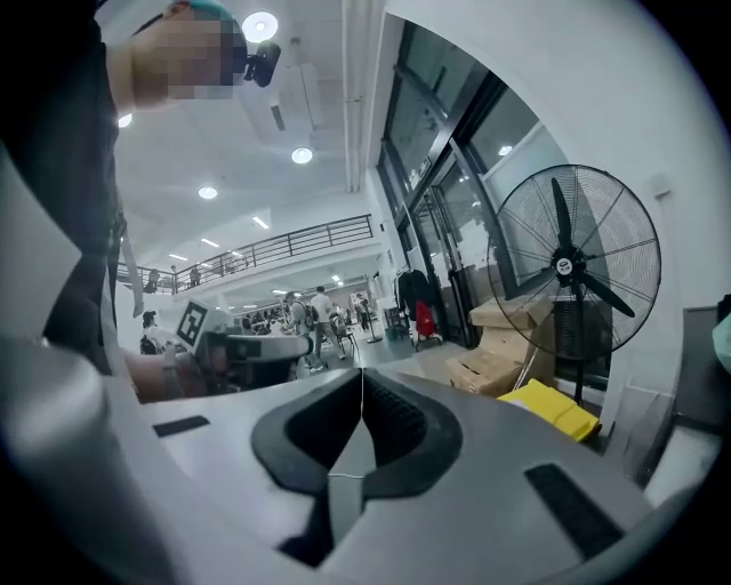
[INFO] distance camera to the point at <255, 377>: 6.9 inches.
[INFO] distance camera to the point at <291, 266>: 178.6 inches.
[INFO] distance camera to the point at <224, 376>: 6.5 inches.
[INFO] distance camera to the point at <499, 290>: 57.7 inches.
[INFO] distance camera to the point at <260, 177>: 145.5 inches.
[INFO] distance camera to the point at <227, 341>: 6.6 inches.
